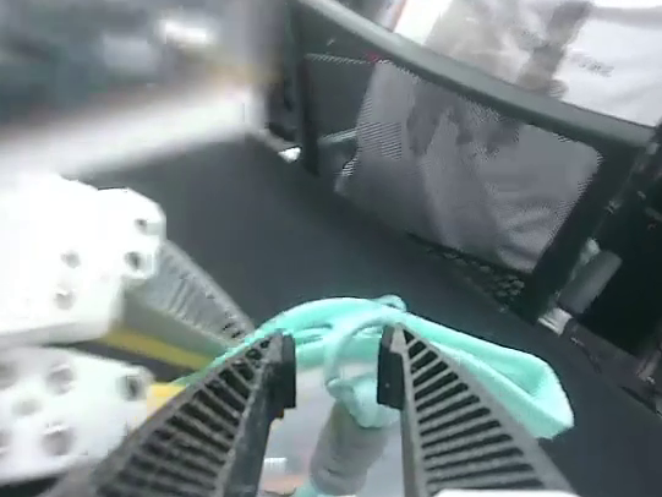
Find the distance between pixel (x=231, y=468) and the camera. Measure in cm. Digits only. 8.7
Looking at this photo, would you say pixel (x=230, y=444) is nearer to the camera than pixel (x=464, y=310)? Yes
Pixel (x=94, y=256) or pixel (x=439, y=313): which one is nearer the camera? pixel (x=94, y=256)
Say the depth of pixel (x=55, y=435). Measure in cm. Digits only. 10.8
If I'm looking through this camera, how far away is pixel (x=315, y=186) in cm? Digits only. 58.9
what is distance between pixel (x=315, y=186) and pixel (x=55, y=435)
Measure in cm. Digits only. 49.2
